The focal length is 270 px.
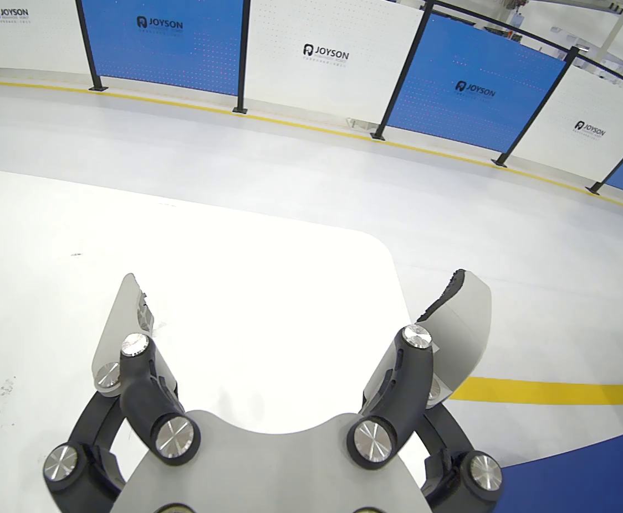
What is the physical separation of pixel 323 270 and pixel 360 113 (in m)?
2.48

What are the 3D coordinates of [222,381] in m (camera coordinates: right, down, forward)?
(-0.088, 0.122, 0.249)

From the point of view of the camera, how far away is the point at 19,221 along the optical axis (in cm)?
31.4

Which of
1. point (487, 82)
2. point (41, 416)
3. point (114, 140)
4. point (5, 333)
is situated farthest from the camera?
point (487, 82)

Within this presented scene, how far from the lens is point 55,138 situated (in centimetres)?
151.0

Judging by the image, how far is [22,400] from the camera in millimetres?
193

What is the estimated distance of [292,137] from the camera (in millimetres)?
2189

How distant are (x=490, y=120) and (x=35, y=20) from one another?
4073 mm

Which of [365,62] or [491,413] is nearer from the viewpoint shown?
[491,413]

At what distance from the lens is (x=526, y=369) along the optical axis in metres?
1.21

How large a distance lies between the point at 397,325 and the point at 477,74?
9.631 feet

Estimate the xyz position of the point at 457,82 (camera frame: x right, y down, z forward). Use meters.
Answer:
(1.291, -1.542, 2.364)

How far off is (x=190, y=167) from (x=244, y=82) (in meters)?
1.11

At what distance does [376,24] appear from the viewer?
2.00 meters

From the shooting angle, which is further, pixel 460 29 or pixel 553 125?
pixel 553 125

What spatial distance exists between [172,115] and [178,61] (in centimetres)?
47.6

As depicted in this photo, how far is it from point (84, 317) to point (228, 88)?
2.51m

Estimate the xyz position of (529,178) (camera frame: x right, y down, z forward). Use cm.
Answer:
(225.6, -80.9, 281.9)

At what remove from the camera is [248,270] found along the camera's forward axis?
0.35 m

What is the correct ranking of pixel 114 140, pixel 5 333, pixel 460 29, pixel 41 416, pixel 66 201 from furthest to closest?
pixel 460 29 > pixel 114 140 > pixel 66 201 > pixel 5 333 > pixel 41 416

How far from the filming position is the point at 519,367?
1.21 m

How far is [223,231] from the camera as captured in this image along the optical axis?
1.276 feet

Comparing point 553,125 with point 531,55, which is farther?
point 553,125
